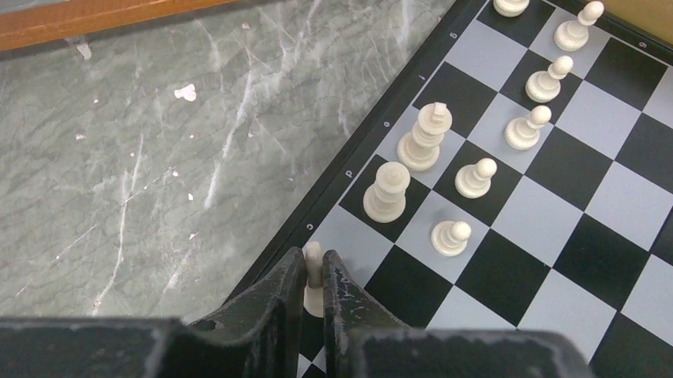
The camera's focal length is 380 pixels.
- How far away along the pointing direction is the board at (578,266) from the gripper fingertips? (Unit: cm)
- 0.8 centimetres
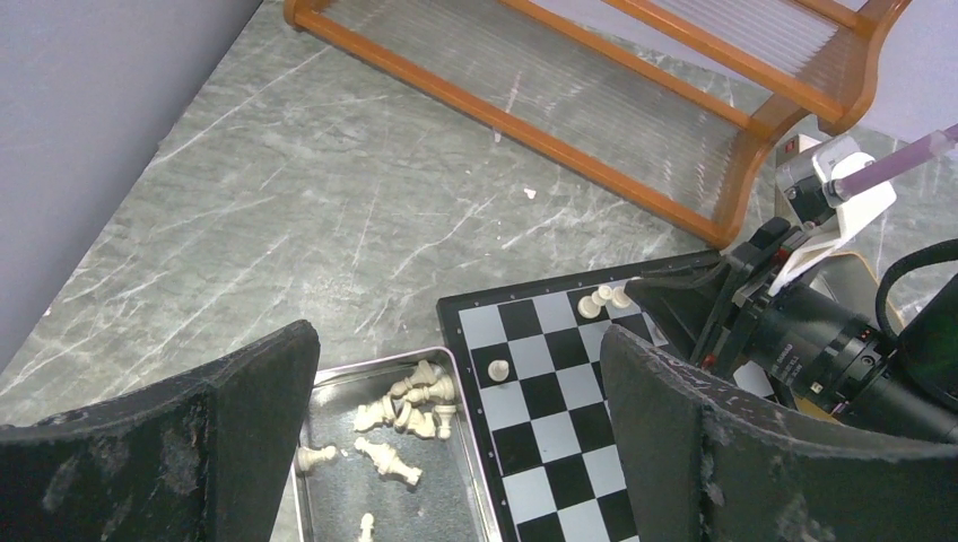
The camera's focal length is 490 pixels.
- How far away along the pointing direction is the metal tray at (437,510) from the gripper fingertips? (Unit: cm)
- 0.6 centimetres
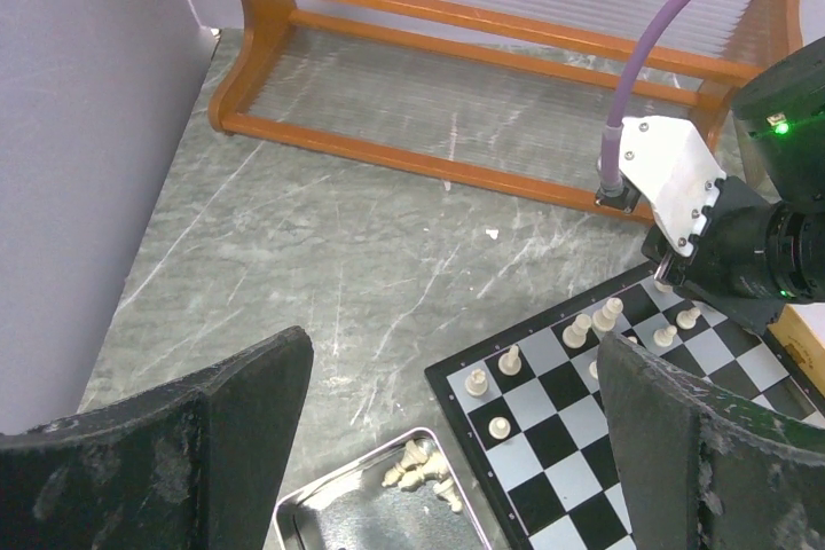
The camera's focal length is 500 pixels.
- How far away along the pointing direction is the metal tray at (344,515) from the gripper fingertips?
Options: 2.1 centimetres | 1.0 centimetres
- 1.0 centimetres
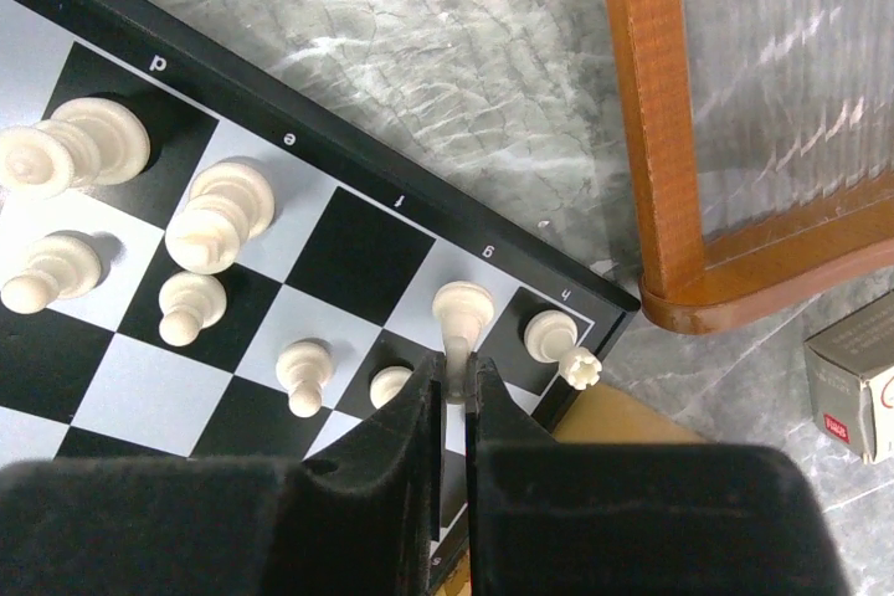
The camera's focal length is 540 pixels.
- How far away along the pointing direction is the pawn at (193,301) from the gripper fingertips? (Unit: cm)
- 0.5 centimetres
